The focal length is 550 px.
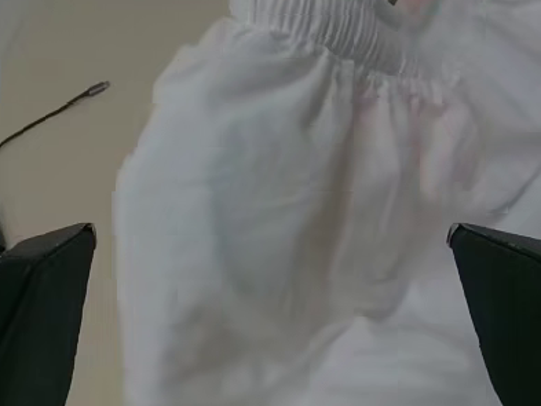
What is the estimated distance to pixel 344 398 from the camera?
26.5 cm

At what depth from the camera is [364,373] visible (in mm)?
266

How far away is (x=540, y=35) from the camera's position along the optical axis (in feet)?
1.094

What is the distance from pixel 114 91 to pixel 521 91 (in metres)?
0.383

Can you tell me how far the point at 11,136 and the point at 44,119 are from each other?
0.053m

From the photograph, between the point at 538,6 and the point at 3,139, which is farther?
the point at 3,139

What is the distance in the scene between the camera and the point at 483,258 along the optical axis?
0.099m

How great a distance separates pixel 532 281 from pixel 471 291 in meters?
0.020

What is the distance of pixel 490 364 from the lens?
0.309ft

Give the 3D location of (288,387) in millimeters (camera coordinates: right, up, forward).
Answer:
(8, -92, 270)

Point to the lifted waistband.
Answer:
(318, 6)

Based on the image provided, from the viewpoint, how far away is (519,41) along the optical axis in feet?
1.099

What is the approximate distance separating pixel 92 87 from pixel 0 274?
546mm

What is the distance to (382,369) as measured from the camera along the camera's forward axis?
26.4 centimetres

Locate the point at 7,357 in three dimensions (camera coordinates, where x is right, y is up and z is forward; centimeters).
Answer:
(-3.1, -1.8, 6.1)

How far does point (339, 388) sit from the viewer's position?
0.877ft
